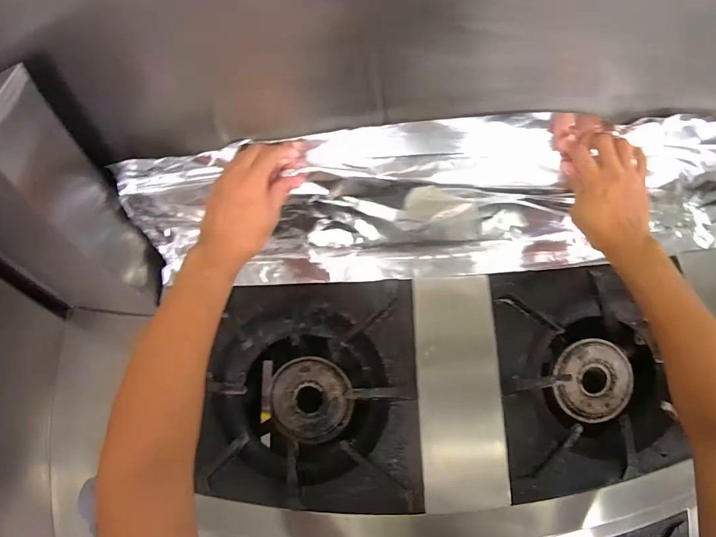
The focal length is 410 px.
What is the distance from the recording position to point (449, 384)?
0.47 meters

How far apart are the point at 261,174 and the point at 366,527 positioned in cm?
44.8

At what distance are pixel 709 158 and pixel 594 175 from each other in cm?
23.0

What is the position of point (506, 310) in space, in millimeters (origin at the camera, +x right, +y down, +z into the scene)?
(186, 57, 496)

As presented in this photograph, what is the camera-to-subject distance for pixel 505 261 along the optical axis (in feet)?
1.69

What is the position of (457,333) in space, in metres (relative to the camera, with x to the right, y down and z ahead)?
(0.119, 0.081, 0.489)

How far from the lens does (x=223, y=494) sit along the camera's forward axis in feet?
1.48

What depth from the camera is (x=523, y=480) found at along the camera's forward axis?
1.341 feet

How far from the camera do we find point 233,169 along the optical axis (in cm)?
40.2

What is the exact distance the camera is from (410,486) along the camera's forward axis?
1.399 feet

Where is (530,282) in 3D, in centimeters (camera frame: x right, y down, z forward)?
(22.3, 2.3, 50.0)

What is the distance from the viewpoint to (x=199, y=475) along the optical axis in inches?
17.68

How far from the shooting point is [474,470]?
419 millimetres

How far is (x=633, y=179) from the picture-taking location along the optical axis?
35.4 cm
